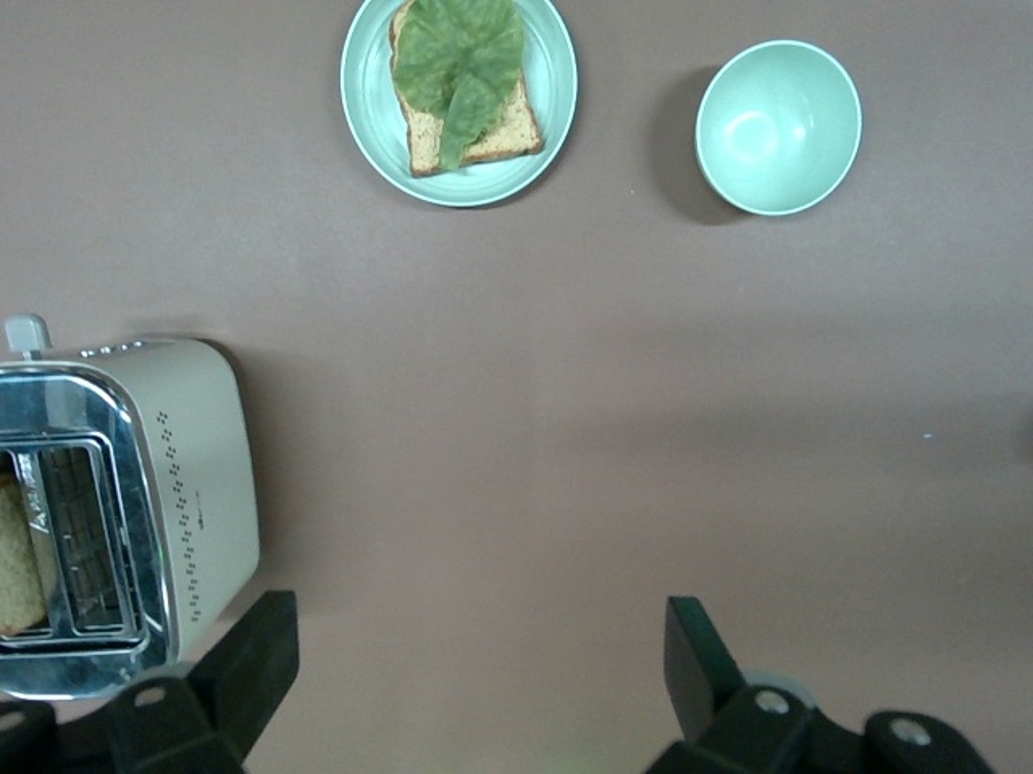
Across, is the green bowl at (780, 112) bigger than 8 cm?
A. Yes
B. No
A
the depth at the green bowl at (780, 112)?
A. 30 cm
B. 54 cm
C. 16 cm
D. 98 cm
B
